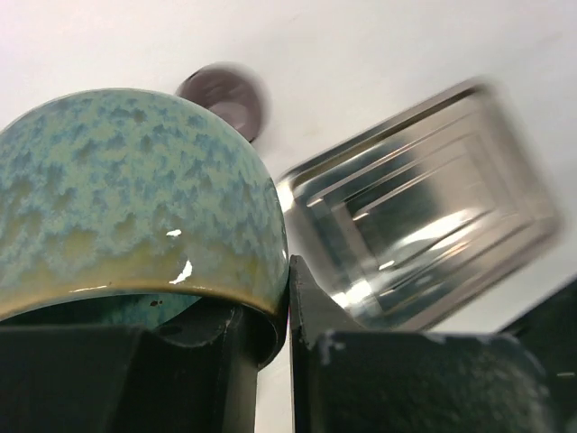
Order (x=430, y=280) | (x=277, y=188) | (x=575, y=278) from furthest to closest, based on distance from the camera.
(x=575, y=278)
(x=430, y=280)
(x=277, y=188)

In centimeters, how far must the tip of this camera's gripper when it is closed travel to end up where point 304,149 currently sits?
32.5

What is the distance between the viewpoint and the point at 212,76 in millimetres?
355

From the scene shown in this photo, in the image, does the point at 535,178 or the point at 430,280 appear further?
the point at 535,178

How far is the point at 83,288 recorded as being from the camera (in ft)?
0.229

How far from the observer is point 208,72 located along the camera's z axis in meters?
0.353

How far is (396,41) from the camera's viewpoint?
1.624 ft

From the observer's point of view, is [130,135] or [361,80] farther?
[361,80]

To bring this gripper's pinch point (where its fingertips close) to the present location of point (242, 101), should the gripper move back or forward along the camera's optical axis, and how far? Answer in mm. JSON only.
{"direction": "forward", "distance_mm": 221}

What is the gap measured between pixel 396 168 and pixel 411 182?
0.029m

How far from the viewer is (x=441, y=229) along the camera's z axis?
477 mm

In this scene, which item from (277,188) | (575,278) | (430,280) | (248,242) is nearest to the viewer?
(248,242)

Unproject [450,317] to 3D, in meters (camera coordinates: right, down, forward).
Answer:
(0.217, 0.128, 0.468)

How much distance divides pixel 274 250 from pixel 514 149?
540mm

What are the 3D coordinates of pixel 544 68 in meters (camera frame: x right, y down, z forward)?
(0.397, -0.234, 0.538)

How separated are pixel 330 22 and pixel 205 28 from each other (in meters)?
0.169

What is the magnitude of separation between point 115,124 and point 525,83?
2.049 feet

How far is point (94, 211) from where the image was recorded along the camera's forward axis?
0.076 metres

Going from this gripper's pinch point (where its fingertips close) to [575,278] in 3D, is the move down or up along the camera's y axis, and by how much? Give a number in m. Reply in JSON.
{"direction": "down", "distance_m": 0.067}

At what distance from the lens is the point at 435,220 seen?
0.477 m

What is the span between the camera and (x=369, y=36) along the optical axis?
0.488 meters

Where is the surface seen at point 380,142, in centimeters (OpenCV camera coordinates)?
(12.5, -10.5, 47.3)

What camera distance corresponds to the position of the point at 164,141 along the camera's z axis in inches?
3.47

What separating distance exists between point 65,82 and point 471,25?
56.1 centimetres

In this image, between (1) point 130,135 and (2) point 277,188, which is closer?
(1) point 130,135

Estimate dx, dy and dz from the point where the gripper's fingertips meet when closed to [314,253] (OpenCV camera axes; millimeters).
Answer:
(39, 23, 293)

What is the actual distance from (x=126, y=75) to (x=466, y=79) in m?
0.463
